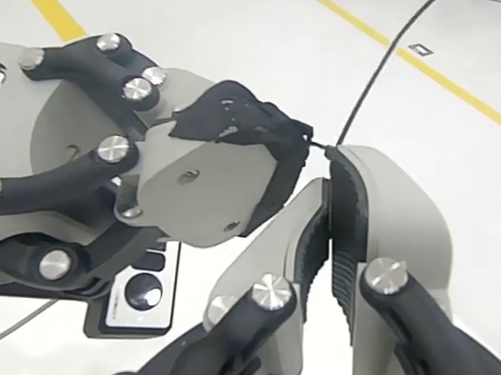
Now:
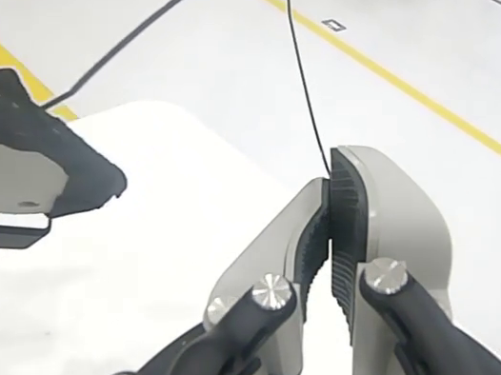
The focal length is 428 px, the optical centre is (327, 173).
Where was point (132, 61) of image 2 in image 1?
hidden
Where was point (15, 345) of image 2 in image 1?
out of view
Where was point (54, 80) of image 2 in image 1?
hidden
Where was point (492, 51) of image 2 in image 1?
out of view
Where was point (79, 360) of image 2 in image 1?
out of view
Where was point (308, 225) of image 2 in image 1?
on the gripper
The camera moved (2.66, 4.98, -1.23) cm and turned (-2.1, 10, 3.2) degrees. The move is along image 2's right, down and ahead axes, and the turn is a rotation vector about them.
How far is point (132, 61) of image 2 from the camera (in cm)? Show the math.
Match in image 1: hidden, so can't triangulate
Depth: about 174.9 cm
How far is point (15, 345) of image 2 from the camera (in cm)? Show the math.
Match in image 1: out of view, so can't triangulate
Depth: about 30.8 cm
